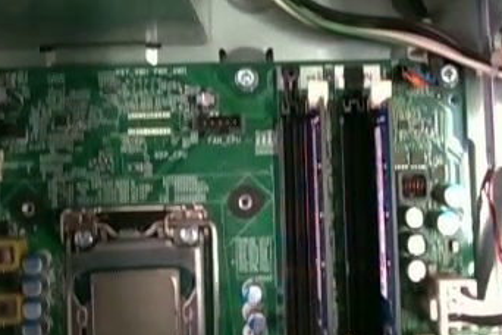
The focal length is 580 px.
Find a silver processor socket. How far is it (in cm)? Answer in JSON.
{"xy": [137, 318], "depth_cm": 19.5}
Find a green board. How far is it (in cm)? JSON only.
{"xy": [50, 128], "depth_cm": 20.3}
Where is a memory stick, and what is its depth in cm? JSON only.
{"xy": [385, 228], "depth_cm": 18.9}
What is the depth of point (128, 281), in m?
0.196
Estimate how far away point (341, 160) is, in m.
0.199
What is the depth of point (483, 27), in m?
0.220
